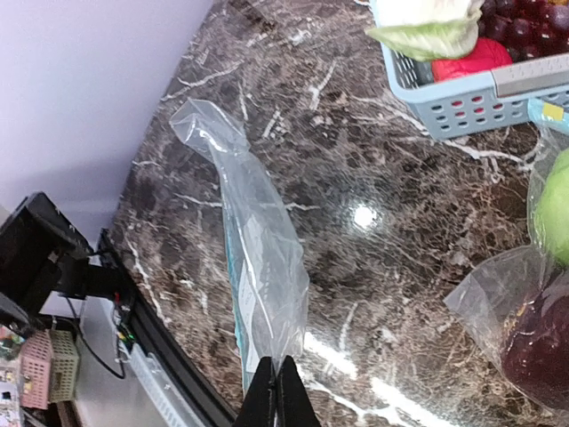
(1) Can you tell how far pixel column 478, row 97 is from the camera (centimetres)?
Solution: The depth is 15.7 cm.
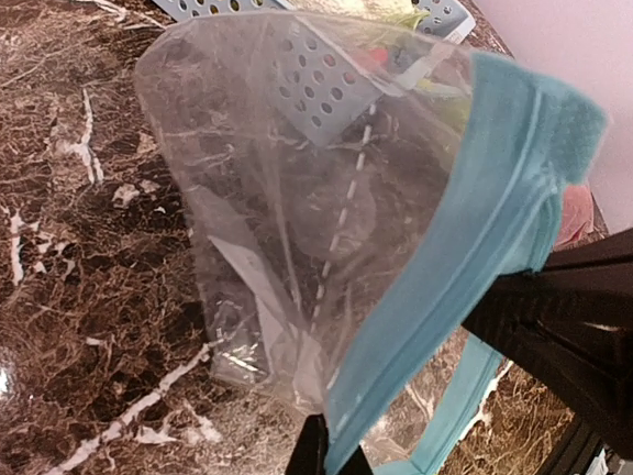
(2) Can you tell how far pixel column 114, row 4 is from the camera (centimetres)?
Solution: The depth is 22.8 cm.
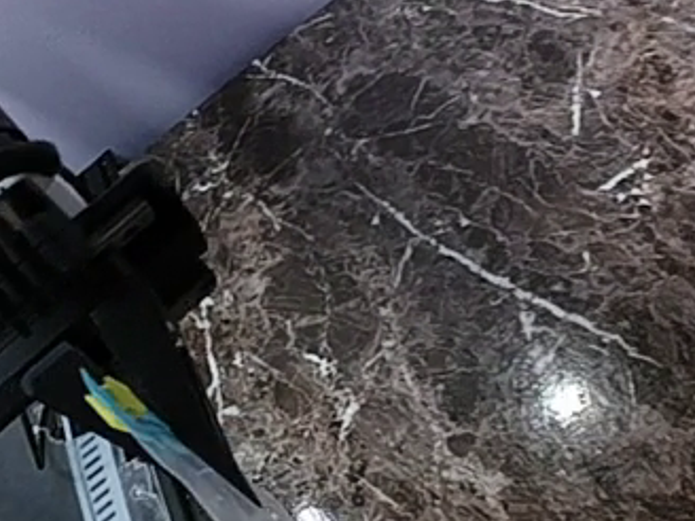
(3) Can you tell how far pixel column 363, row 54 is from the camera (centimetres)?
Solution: The depth is 66.5 cm.
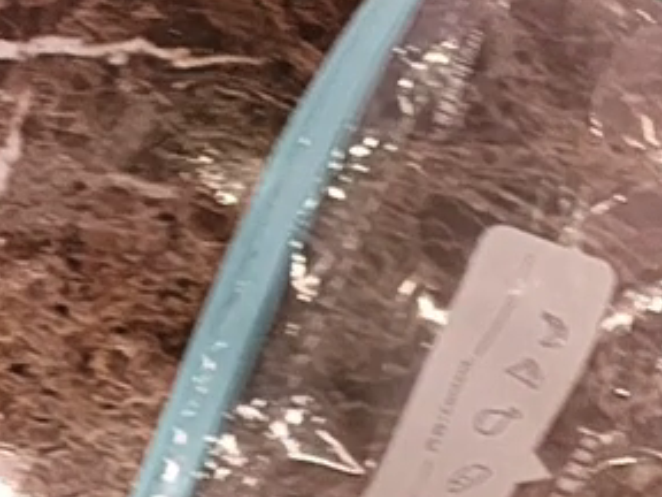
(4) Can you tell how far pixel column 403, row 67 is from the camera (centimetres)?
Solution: The depth is 16.8 cm.
